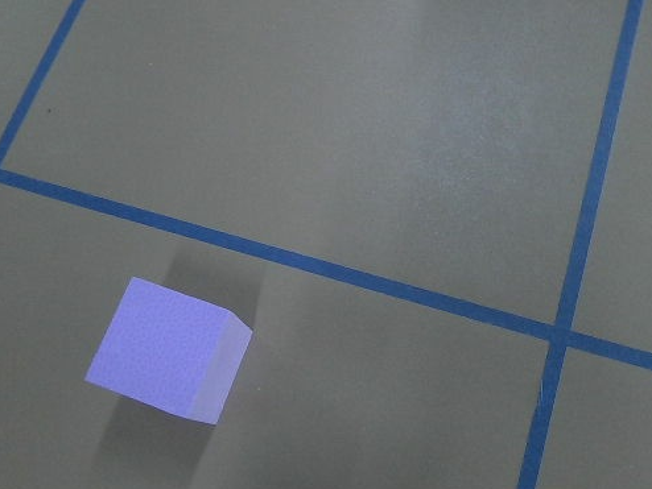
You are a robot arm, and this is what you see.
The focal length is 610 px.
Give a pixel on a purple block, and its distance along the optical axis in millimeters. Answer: (169, 349), 325 millimeters
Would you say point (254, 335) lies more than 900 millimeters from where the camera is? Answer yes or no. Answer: no
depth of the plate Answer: not in frame
